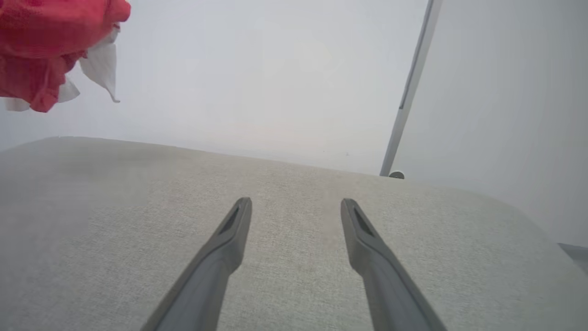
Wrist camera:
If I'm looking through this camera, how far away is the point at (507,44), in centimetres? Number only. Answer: 44.3
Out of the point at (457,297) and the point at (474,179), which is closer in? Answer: point at (457,297)
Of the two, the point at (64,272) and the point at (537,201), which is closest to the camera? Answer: point at (64,272)
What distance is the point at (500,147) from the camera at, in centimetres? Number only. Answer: 54.5
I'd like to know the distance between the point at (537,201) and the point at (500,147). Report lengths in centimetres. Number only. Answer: 22.1
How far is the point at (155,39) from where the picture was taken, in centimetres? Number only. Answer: 54.7
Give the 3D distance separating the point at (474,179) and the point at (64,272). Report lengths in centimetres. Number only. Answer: 81.4
